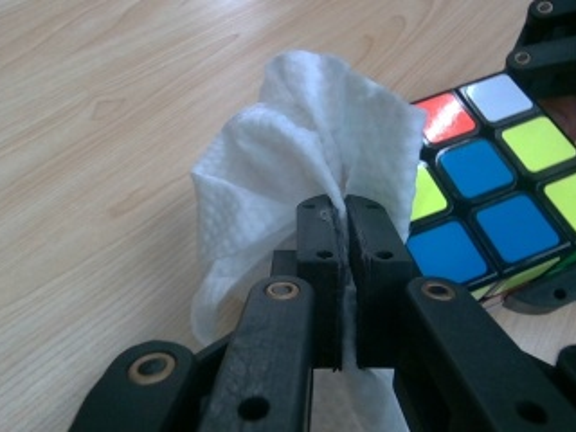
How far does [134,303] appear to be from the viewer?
0.548 ft

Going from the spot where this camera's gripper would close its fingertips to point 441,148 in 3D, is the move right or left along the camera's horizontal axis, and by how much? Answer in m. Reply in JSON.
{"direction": "right", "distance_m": 0.032}

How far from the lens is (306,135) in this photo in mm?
103

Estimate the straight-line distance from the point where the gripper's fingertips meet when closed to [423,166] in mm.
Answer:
35

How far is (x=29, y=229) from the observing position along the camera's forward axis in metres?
0.18

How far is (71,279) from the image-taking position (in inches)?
6.64

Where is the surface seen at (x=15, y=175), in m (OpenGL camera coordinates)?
(-0.131, 0.019, -0.190)

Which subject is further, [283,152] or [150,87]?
[150,87]

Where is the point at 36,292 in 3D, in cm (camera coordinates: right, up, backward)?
(-10.4, -3.2, -16.5)

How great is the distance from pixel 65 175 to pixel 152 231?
54 mm

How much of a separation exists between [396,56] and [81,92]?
0.20m

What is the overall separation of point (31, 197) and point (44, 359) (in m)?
0.08

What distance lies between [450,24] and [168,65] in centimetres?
22.1

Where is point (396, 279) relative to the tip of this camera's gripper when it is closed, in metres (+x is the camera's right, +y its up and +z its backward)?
(0.006, -0.004, 0.045)

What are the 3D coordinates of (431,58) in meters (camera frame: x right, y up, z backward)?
(0.104, 0.114, -0.279)

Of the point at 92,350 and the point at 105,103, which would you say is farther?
the point at 105,103

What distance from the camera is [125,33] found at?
250 millimetres

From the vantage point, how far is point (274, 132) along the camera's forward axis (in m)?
0.11

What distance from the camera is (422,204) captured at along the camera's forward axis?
0.367 ft

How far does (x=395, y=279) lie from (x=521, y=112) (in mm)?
80

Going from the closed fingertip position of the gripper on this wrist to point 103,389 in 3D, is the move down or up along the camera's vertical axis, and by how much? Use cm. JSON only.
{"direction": "down", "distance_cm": 1.6}

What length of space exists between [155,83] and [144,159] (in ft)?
0.18

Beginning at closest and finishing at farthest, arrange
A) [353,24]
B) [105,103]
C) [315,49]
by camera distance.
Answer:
[105,103] → [315,49] → [353,24]

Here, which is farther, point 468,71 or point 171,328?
point 468,71

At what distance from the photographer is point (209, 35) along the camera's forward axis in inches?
10.24

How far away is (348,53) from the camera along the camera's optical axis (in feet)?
0.88

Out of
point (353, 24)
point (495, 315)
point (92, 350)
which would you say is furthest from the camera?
point (353, 24)
